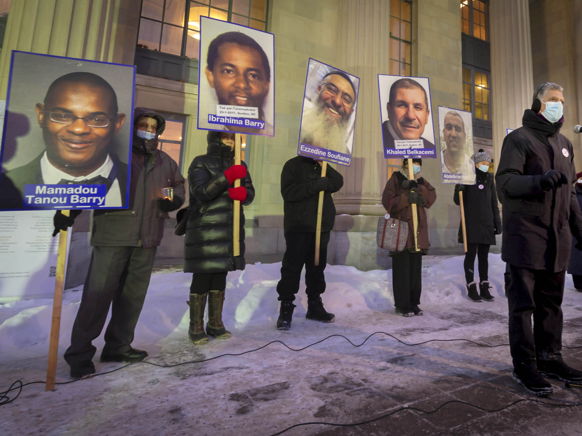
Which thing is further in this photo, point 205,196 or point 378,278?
point 378,278

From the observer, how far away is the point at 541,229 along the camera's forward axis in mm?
2374

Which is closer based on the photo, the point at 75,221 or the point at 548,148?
the point at 548,148

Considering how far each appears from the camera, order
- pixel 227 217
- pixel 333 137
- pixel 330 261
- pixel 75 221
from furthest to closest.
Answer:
pixel 330 261
pixel 75 221
pixel 333 137
pixel 227 217

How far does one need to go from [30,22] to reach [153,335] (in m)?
5.04

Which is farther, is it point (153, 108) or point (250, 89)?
point (153, 108)

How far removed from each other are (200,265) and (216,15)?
8.27m

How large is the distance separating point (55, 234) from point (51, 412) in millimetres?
1095

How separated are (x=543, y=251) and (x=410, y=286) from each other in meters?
2.22

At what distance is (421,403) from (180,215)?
8.77 ft

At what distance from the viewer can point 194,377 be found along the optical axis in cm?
240

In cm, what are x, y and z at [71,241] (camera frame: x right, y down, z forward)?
(-315, 35, 480)

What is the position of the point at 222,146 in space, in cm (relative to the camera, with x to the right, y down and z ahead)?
(-73, -77, 356)

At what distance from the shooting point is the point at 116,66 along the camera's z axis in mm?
2616

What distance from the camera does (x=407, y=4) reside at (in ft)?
36.3

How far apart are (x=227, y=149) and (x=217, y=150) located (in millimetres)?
102

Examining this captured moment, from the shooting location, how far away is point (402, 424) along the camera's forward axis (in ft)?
5.76

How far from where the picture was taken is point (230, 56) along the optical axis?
3.65m

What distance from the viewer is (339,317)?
4.18 m

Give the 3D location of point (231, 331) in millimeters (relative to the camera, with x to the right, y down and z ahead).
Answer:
(-650, 1244, 3623)

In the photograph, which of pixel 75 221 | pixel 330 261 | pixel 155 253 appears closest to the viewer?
pixel 155 253

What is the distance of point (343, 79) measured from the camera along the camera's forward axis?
458 cm

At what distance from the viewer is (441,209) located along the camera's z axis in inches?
423
